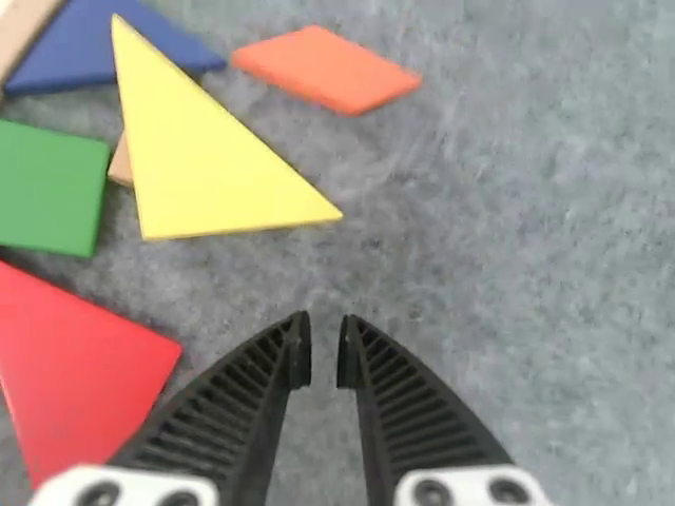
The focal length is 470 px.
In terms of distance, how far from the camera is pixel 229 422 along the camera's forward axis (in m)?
0.089

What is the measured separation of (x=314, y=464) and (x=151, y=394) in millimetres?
63

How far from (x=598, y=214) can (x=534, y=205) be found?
1.52 inches

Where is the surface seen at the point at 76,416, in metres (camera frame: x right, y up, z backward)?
(-0.080, -0.048, -0.140)

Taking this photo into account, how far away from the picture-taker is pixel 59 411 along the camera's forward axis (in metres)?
0.138

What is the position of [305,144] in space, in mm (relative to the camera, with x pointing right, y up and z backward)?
(-16, 41, -179)

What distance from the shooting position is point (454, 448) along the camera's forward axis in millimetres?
84

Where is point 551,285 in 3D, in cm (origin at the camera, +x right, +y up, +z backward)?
(9.2, -1.4, -21.5)

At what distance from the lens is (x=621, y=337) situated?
22.8cm

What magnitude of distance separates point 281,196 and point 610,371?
0.174 m

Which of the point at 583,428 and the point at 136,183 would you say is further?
the point at 583,428

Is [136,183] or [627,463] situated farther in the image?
[627,463]

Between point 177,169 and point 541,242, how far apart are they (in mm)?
157

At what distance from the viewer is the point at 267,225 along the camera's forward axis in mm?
160

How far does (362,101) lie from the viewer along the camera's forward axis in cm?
18.3

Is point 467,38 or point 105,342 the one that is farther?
point 467,38

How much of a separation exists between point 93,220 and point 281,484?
0.107 meters

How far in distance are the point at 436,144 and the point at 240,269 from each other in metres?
0.096

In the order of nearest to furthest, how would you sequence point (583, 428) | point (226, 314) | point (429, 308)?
point (226, 314) → point (429, 308) → point (583, 428)

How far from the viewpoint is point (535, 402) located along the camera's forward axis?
206mm

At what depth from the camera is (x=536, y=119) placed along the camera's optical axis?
221 millimetres

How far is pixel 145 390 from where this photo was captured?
0.147m

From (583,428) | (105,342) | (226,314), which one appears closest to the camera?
(105,342)
